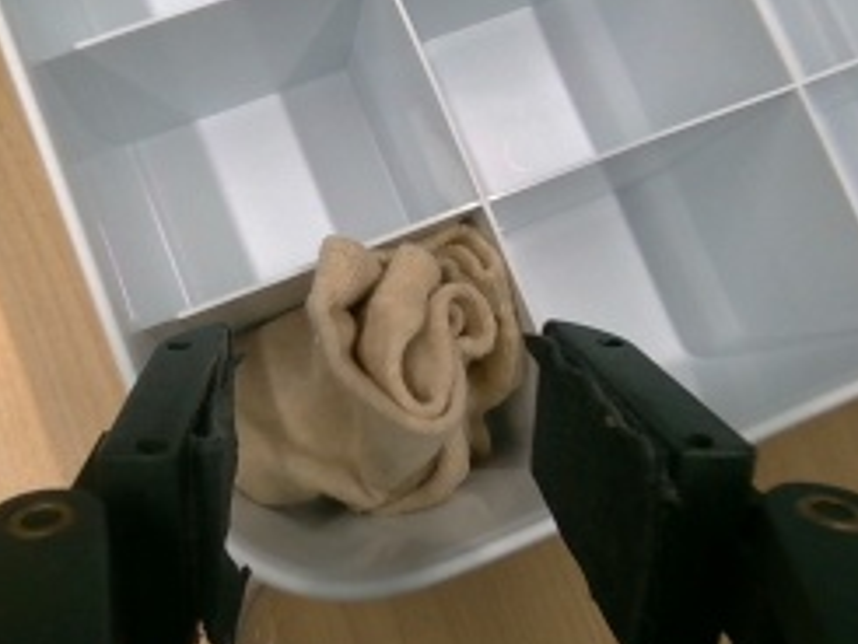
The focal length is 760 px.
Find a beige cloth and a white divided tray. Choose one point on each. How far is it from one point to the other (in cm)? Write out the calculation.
Beige cloth: at (376, 372), depth ≈ 14.4 cm
White divided tray: at (274, 120), depth ≈ 21.9 cm
Gap across the image ≈ 7.2 cm
Depth gap = 21.9 − 14.4 = 7.5 cm
Straight-line distance = √(gap across the image² + depth gap²) = √(7.2² + 7.5²) = 10.4 cm
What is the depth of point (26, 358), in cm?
20.9
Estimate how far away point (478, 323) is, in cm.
15.7
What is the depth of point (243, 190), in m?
0.216
